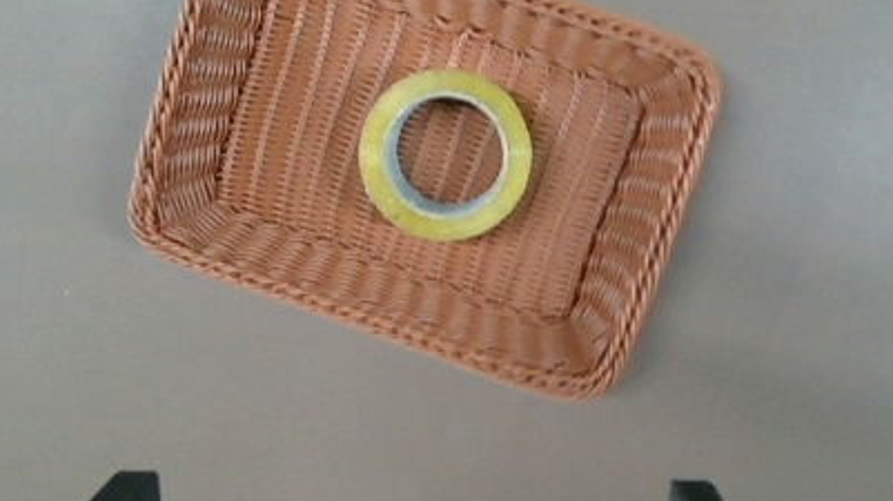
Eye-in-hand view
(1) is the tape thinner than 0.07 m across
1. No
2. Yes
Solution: 1.
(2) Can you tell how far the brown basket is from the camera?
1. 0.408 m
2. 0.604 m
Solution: 2.
